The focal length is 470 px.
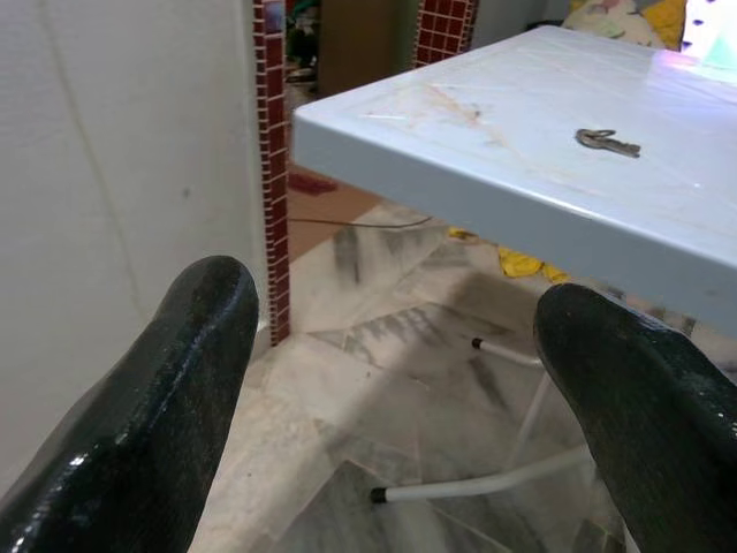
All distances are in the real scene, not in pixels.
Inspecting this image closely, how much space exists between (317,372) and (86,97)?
2.367 feet

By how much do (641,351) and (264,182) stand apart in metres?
0.865

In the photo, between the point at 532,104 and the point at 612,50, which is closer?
the point at 532,104

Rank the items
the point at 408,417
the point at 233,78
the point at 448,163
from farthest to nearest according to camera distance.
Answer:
the point at 408,417
the point at 233,78
the point at 448,163

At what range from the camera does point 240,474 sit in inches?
34.99

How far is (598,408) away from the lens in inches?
3.21

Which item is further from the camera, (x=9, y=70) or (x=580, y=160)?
(x=9, y=70)

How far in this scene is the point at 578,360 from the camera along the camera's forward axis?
0.291ft

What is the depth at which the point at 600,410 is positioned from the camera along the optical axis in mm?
81

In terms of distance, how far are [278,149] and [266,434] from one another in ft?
1.869

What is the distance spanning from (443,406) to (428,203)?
0.797 metres

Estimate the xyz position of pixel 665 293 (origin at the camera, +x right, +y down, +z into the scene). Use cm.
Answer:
(17.4, 0.8, 27.8)

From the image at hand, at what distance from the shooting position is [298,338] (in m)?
1.174

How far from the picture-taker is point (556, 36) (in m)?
0.802

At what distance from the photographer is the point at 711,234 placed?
280 mm

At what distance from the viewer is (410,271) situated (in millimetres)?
1437

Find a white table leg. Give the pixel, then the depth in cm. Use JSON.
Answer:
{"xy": [495, 478], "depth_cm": 79.1}

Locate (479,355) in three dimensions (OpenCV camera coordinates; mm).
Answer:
(267, 194, 1183)
